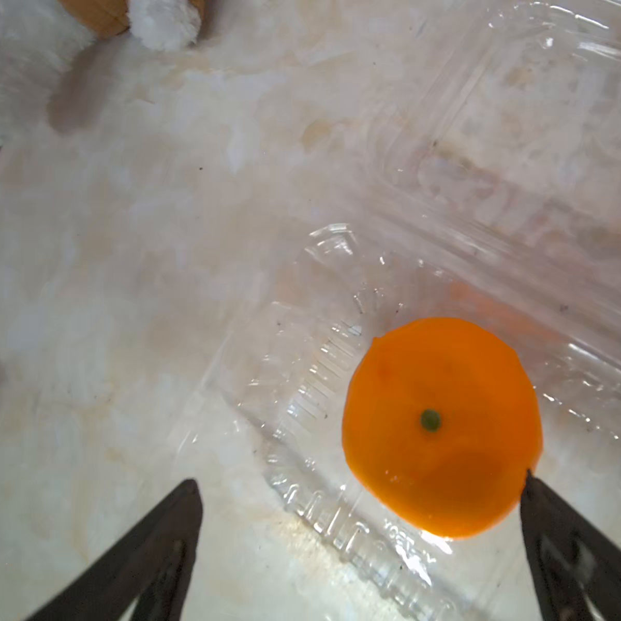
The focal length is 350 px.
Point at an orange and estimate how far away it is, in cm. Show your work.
Position in the image: (440, 419)
Opposite edges: (351, 380), (533, 468)
Span in pixels = √((533 − 351)² + (468 − 380)²) = 202 px
Actual span ≈ 6.7 cm
Depth = focal length × actual span ÷ span in pixels = 350 × 6.7 ÷ 202 = 11.6 cm
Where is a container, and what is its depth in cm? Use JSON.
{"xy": [602, 192], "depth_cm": 16.5}
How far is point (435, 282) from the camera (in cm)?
17.9
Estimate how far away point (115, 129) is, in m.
0.250
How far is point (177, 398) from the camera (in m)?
0.208
